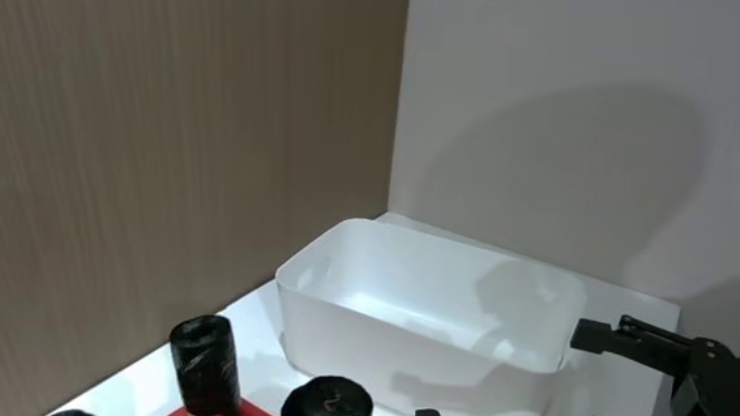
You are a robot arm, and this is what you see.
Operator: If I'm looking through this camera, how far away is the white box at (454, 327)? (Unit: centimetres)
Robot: Somewhere near 66.2 centimetres.
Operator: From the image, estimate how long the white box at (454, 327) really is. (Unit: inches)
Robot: close to 13.3 inches
